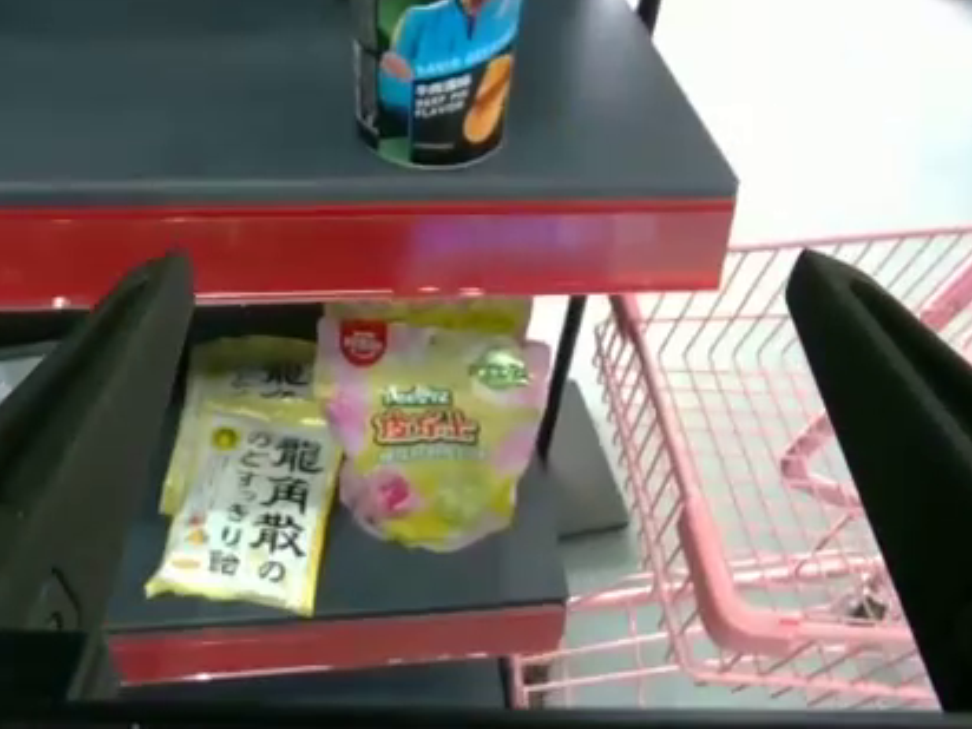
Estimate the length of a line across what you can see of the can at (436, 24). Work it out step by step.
True span ~ 6.0 cm
Edges: (355, 24), (517, 24)
Span in pixels = 517 - 355 = 162 px
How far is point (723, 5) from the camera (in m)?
2.770
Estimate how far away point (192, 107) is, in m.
0.348
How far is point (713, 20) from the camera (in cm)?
269.3
